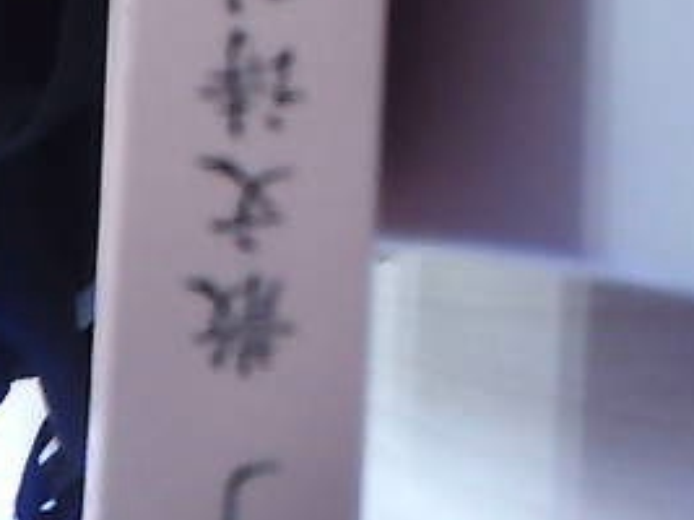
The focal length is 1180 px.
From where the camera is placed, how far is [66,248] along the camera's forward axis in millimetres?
363

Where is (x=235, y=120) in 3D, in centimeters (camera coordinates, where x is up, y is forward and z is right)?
(0.8, 7.1, -0.7)

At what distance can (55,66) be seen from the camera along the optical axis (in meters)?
0.328

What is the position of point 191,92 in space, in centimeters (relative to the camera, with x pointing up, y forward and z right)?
(1.0, 7.1, -0.9)

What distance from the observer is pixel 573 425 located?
0.205 m

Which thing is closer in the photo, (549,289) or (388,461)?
(549,289)

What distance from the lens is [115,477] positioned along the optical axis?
0.233 ft

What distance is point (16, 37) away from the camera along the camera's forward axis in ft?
1.118

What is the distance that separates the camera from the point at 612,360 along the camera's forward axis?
0.194 metres

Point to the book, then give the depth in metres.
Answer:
(248, 188), 0.071 metres

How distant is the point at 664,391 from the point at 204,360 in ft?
0.406

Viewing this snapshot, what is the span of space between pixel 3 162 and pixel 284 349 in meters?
0.290

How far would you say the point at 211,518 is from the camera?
0.071m

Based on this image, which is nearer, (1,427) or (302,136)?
(302,136)

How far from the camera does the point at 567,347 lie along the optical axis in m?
0.208

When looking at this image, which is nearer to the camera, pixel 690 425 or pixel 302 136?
pixel 302 136
